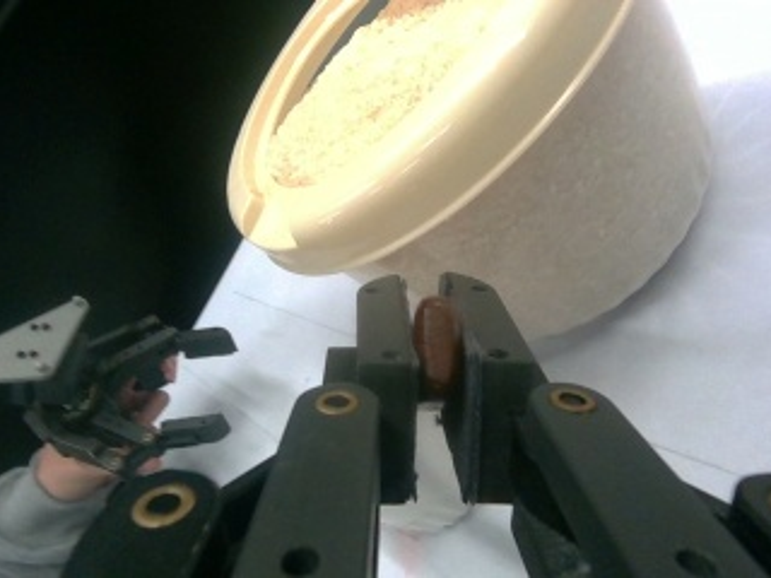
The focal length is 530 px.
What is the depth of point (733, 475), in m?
0.19
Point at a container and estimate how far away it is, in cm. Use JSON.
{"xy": [531, 186], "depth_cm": 16.8}
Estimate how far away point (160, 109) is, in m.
1.11
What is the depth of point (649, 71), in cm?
17.3
